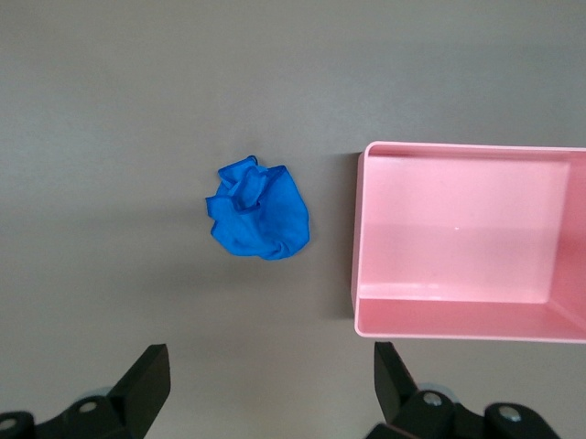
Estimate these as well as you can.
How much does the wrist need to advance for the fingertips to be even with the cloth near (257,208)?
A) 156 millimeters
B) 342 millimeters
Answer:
B) 342 millimeters
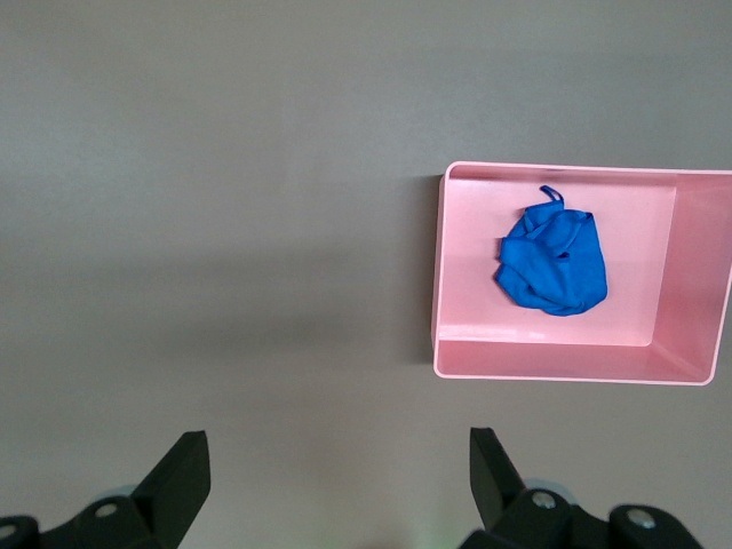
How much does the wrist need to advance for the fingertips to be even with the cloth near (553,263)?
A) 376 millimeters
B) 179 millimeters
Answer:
A) 376 millimeters
